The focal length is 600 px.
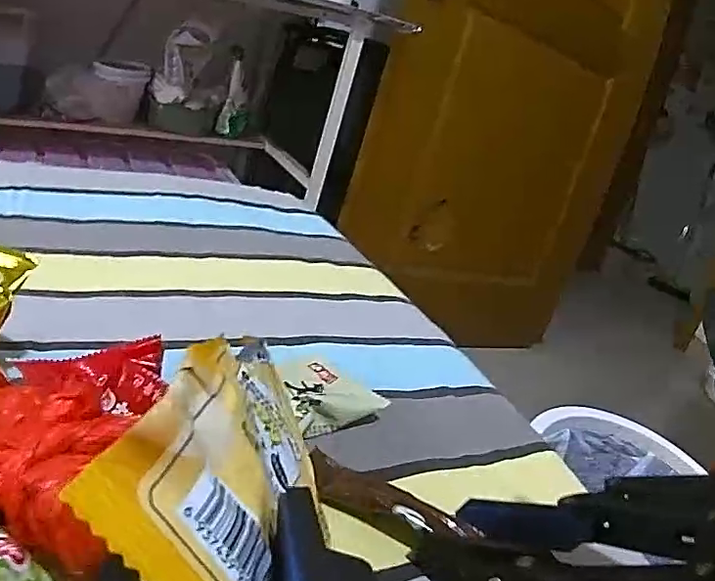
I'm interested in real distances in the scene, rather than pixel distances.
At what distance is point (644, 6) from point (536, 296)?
2.875ft

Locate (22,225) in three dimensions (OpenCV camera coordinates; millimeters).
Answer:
(-217, -47, 352)

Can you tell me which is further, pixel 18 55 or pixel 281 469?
pixel 18 55

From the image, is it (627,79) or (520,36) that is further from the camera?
(627,79)

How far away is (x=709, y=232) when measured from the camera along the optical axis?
337.6cm

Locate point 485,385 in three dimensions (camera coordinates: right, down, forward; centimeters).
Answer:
(8.2, 5.8, 37.1)

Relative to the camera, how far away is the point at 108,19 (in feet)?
3.764

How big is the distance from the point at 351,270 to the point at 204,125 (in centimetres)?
87.5

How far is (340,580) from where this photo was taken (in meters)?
0.089

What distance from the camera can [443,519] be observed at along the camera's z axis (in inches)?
9.26

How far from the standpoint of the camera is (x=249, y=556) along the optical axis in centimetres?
9.7

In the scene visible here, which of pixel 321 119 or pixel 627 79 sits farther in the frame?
pixel 627 79

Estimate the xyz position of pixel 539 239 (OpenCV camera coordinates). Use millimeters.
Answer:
(491, -142, 1564)

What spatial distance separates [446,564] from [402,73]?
1.066m

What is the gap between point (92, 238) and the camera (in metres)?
0.367

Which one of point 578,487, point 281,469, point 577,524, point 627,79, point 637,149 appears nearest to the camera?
point 281,469

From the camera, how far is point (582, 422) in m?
0.479

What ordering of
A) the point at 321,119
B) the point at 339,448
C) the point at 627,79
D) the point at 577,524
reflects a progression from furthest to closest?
the point at 627,79
the point at 321,119
the point at 339,448
the point at 577,524

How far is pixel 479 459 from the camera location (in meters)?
0.298

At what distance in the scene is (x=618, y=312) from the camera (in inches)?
99.92

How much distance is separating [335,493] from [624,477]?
0.415ft

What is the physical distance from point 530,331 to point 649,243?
2.021m

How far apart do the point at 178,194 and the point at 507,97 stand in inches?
39.27
